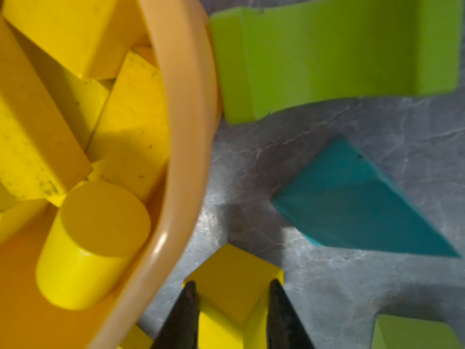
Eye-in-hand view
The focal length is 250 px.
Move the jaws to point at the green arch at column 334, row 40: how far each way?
3.1 cm right, 8.2 cm up

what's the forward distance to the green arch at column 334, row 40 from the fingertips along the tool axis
About 1.9 cm

